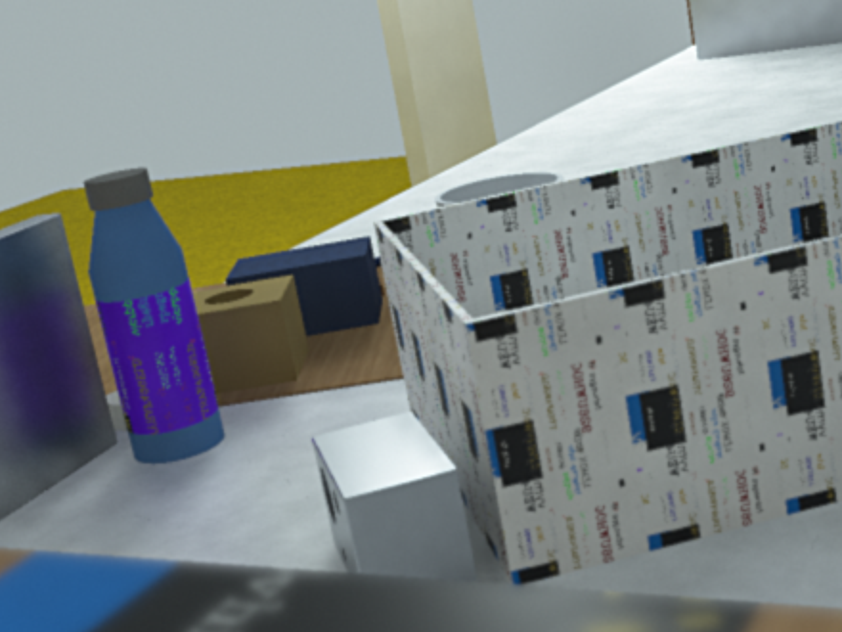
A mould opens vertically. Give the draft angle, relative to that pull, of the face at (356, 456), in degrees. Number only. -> 90
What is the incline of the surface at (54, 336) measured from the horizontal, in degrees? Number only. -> 90
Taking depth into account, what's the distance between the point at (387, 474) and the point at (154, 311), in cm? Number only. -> 21.1
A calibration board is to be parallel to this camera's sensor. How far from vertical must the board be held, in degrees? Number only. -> 15
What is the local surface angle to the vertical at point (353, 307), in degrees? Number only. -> 0
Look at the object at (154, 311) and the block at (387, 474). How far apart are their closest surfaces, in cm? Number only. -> 14.9
